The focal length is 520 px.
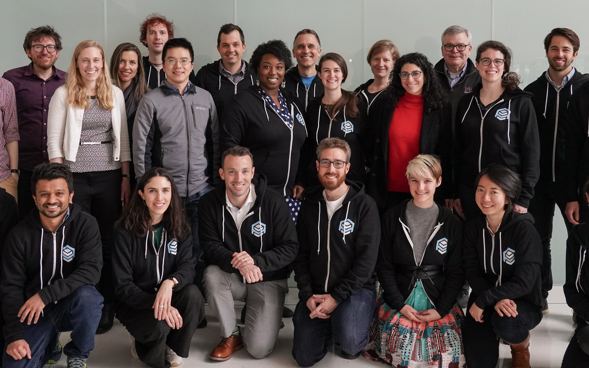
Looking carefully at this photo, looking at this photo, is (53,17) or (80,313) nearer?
(80,313)

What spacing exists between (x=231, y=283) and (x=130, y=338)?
63cm

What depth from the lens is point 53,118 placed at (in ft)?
10.1

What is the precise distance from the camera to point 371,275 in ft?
9.62

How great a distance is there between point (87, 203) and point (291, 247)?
126cm

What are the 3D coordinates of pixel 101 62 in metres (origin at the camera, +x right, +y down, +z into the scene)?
(-1.16, -0.72, 3.14)

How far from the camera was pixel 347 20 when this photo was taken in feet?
14.0

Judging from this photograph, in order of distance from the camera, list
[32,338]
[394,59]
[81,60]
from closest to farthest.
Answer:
1. [32,338]
2. [81,60]
3. [394,59]

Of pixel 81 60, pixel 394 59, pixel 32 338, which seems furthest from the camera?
pixel 394 59

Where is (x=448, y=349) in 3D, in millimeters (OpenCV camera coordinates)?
(789, 846, 2680)

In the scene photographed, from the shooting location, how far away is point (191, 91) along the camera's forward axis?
3246 mm

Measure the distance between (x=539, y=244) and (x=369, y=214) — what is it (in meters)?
0.89

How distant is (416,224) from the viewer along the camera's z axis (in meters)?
2.90

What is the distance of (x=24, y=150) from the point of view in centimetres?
338

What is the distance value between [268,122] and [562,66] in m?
1.90

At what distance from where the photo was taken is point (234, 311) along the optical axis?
310 cm

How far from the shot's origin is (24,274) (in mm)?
2627

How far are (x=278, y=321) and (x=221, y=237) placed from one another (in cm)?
57

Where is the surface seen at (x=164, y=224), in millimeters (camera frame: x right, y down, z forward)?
(-707, 221, 2846)

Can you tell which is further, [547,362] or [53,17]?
[53,17]

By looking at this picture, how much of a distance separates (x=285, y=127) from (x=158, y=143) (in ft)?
2.53

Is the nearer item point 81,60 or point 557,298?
point 81,60

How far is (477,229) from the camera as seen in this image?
9.28 feet
